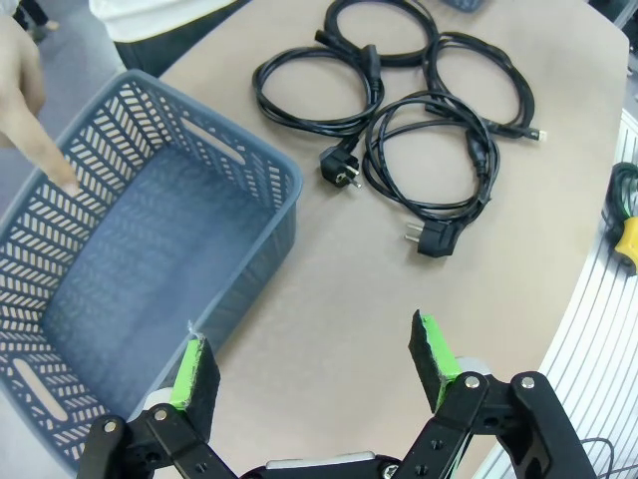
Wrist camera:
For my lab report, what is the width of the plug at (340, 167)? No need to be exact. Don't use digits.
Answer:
four centimetres
